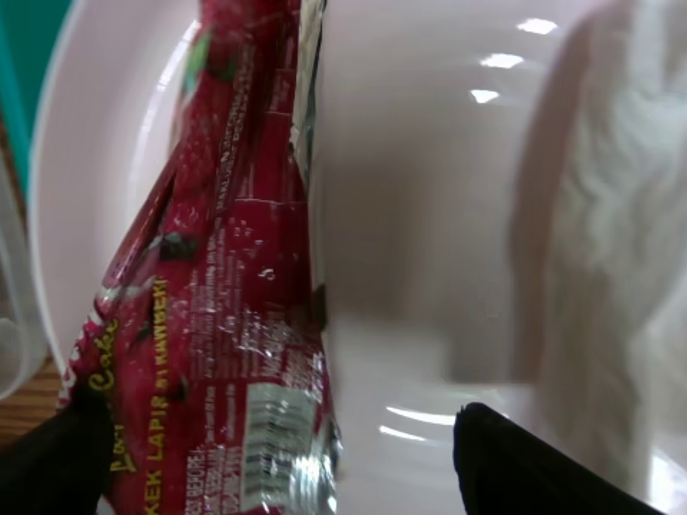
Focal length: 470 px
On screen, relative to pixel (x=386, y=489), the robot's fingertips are higher.
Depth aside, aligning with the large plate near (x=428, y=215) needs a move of 31 mm right and 37 mm up.
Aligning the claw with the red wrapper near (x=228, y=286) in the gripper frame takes 10 mm left and 29 mm up.
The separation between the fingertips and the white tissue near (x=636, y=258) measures 69 mm.
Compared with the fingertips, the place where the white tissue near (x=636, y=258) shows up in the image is higher.
